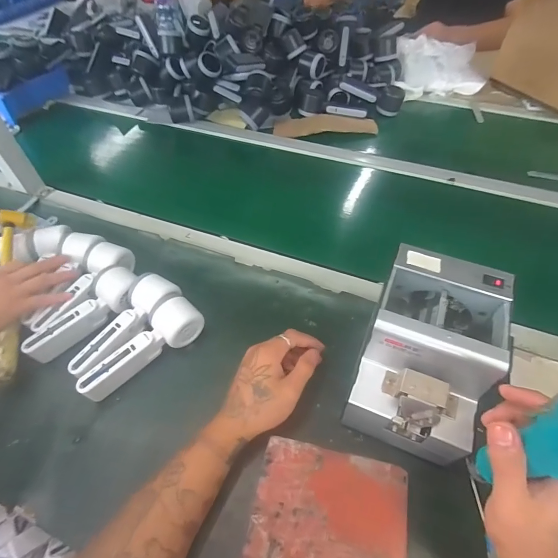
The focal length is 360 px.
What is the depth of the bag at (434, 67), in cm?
98.2
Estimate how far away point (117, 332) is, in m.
0.454
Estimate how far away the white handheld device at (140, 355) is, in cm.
45.9
